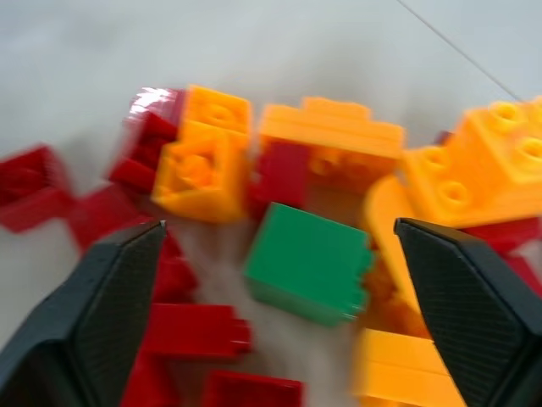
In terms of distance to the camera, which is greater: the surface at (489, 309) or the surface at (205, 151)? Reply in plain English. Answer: The surface at (205, 151) is further away.
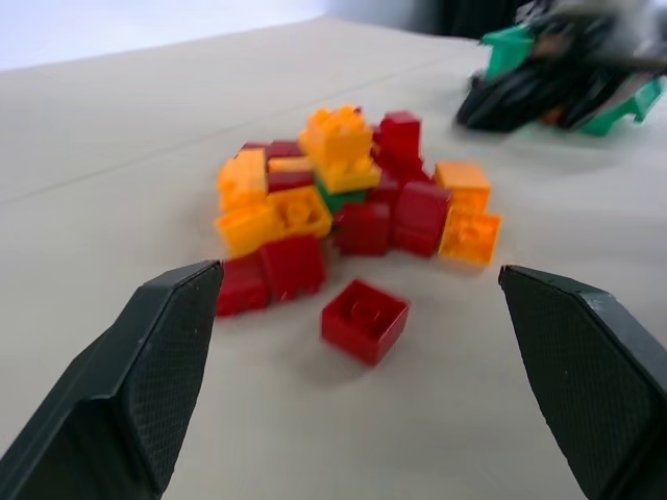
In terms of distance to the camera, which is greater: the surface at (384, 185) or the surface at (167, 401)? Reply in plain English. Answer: The surface at (384, 185) is further away.
